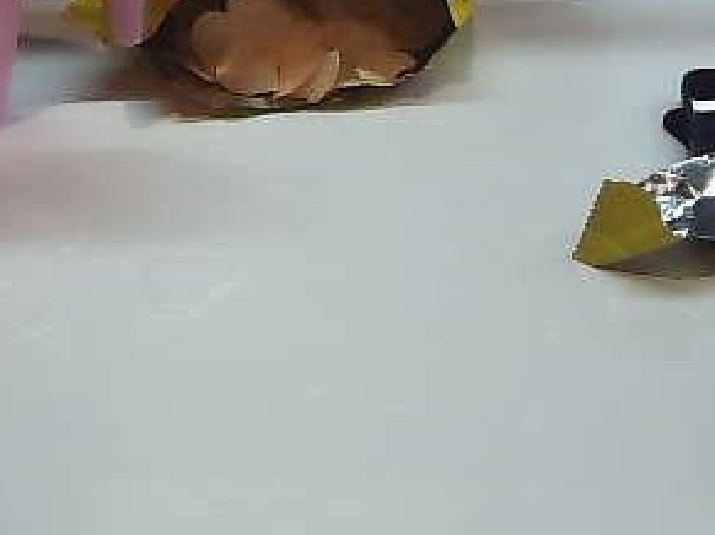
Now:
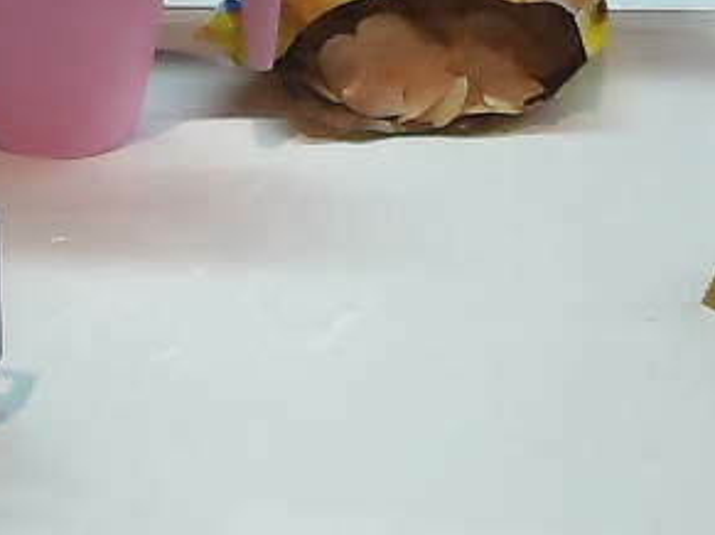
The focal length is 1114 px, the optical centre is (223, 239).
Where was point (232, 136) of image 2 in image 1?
[103, 118]
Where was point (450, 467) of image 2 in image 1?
[328, 430]
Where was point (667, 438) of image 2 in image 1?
[542, 389]
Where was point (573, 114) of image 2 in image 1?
[444, 85]
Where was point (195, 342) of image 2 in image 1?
[64, 321]
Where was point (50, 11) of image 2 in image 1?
out of view
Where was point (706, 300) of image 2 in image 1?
[576, 255]
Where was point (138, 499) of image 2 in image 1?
[2, 482]
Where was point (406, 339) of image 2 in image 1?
[282, 307]
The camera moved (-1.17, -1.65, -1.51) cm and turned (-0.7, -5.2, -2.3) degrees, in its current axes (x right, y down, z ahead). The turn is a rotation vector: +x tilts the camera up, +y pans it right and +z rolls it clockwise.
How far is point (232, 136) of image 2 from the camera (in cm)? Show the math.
Match in image 1: (103, 118)
Lens distortion: small
Without the rotation = (103, 118) rotated by (0.7, 5.2, 2.3) degrees = (210, 102)
Parallax in y = 102 - 136 = -34 px
Pixels from centre = 102 - 239 = -137 px
Depth = (focal length * move down - pixels from centre * move ahead) / parallax = (1114 * (-1.65) - (-137) * (-1.51)) / (-34) = (-1838.1 - 206.87) / (-34) = -2044.97 / (-34) = 60.1 cm
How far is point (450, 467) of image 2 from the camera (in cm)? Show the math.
Match in image 1: (328, 430)
Lens distortion: small
Without the rotation = (328, 430) rotated by (0.7, 5.2, 2.3) degrees = (423, 424)
Parallax in y = 424 - 467 = -43 px
Pixels from centre = 424 - 239 = 185 px
Depth = (focal length * move down - pixels from centre * move ahead) / parallax = (1114 * (-1.65) - 185 * (-1.51)) / (-43) = (-1838.1 - (-279.35)) / (-43) = -1558.75 / (-43) = 36.2 cm
